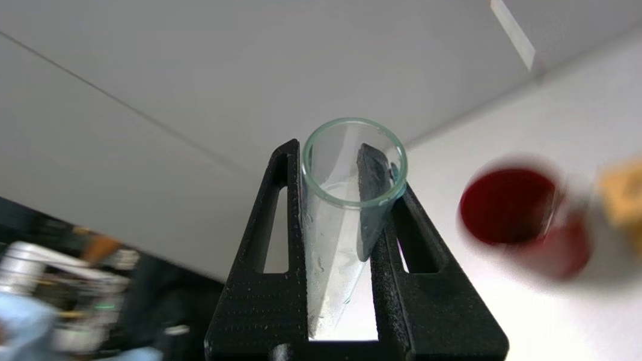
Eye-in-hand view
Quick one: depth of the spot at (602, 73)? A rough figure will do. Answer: 16 in
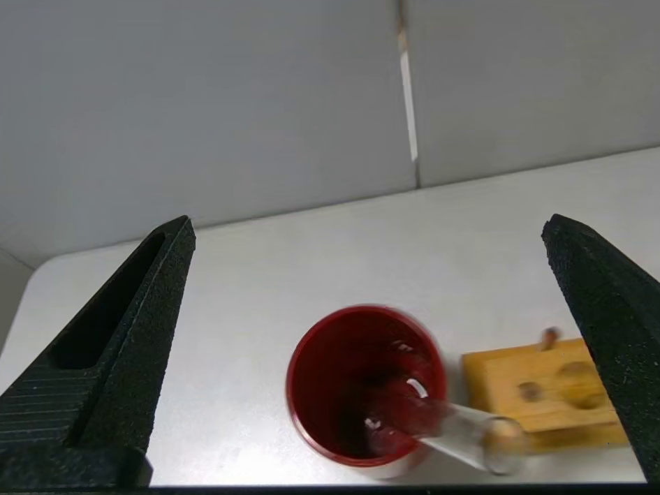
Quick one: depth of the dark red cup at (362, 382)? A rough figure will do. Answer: 12 in
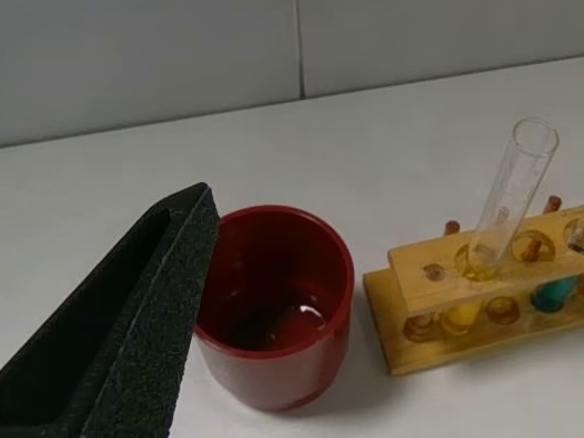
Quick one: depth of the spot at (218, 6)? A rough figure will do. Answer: 18 in
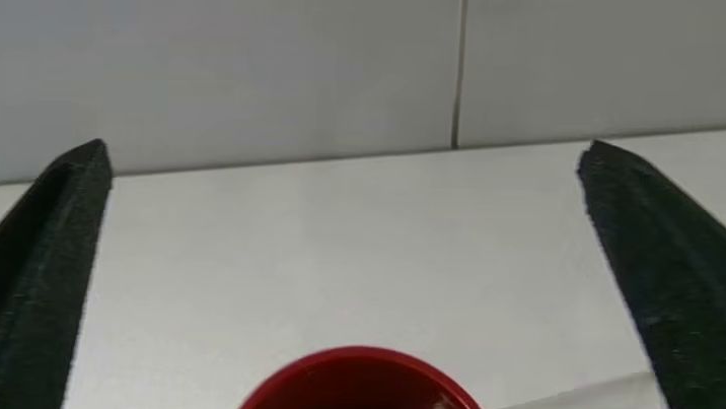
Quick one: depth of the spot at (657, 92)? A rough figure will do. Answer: 13 in
